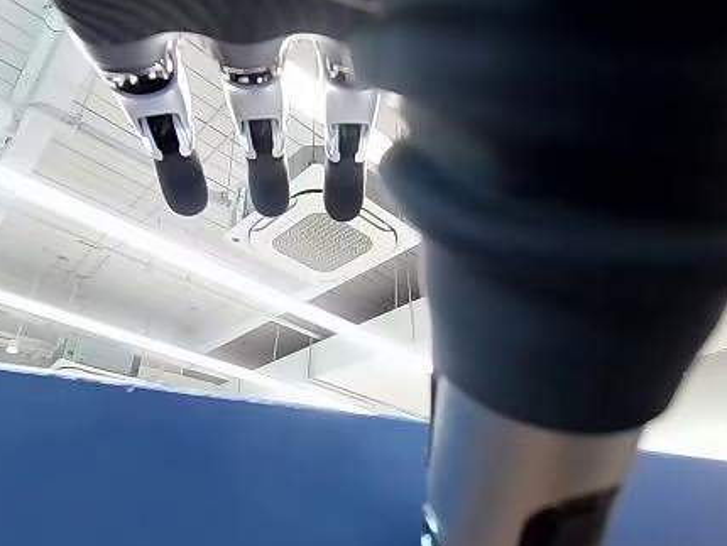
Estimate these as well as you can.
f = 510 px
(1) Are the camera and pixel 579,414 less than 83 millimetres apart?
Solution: yes
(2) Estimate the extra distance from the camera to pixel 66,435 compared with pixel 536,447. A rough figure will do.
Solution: 22 millimetres
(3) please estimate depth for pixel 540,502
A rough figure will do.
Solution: 69 millimetres
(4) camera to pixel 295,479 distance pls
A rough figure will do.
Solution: 93 millimetres
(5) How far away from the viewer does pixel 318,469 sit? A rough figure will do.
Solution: 95 millimetres
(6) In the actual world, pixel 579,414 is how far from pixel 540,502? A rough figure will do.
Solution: 16 millimetres
